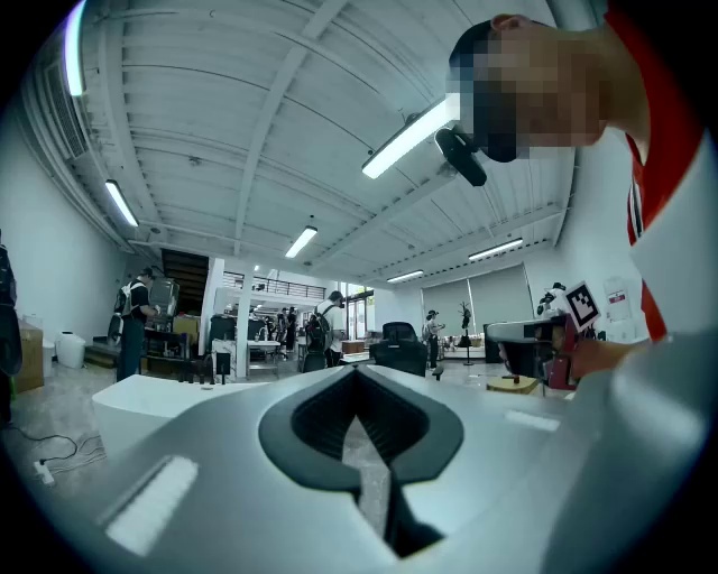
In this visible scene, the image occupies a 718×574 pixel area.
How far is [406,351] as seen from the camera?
138.6 cm

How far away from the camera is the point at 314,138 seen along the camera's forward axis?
139.5cm

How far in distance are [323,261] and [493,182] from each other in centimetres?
363.9

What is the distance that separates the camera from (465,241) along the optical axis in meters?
3.289

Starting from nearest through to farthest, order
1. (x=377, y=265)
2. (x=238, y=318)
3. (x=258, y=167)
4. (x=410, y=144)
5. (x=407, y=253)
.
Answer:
(x=410, y=144) < (x=258, y=167) < (x=238, y=318) < (x=407, y=253) < (x=377, y=265)

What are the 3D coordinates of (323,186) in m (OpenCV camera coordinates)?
(-0.430, -1.320, 2.066)

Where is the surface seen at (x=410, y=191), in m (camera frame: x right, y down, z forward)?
(0.762, -1.323, 2.148)

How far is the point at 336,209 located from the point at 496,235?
3.123m

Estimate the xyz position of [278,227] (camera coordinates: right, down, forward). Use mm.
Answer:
(-1436, -1085, 2917)

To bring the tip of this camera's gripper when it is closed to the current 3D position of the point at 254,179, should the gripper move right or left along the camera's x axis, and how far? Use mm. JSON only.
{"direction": "left", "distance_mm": 1343}

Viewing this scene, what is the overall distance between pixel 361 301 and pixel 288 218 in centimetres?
327.5

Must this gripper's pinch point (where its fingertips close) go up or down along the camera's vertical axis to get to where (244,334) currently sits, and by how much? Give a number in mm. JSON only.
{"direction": "down", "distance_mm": 1082}

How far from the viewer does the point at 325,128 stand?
4.260ft

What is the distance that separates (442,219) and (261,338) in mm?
4684

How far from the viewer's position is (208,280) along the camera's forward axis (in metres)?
3.279

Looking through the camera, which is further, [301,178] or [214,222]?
[214,222]

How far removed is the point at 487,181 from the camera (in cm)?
179.5

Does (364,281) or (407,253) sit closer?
(407,253)

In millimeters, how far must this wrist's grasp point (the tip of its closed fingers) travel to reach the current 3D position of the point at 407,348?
1429

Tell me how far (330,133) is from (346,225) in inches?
66.45

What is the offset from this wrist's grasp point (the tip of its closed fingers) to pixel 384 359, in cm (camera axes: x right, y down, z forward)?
(26.1, 65.2, 140.6)

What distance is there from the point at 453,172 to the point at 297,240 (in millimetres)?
2443

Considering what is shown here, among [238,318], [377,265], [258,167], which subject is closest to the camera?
[258,167]

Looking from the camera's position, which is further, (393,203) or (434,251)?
(434,251)

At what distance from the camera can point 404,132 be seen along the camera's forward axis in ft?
3.530

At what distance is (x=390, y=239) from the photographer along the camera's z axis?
3.458 metres

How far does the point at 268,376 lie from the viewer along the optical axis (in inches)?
137.61
